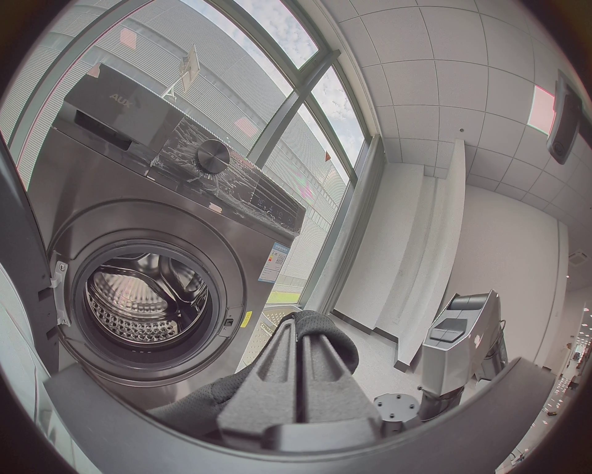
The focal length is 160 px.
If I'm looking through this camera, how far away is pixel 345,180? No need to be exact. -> 210 centimeters
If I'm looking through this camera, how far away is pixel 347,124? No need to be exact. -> 174 centimeters
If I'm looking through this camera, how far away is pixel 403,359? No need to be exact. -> 116 centimeters
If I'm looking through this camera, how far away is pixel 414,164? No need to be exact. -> 227 centimeters
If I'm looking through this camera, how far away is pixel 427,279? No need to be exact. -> 187 centimeters
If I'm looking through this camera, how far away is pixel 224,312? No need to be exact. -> 35 centimeters
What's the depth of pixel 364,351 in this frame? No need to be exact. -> 136 centimeters
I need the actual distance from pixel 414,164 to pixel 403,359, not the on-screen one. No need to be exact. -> 292 centimeters
